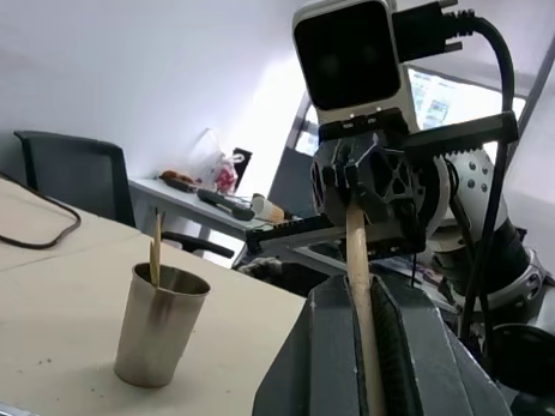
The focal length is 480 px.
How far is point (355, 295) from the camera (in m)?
0.10
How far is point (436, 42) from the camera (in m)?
0.20
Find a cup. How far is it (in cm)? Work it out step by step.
Position in the image: (161, 324)
Edges: (128, 383), (176, 267)
Span in pixels = sqrt((176 - 128)**2 + (383 - 267)**2) = 126 px
Real span ~ 10.2 cm
Depth = focal length * real span / span in pixels = 480 * 10.2 / 126 = 38.9 cm
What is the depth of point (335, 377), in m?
0.06
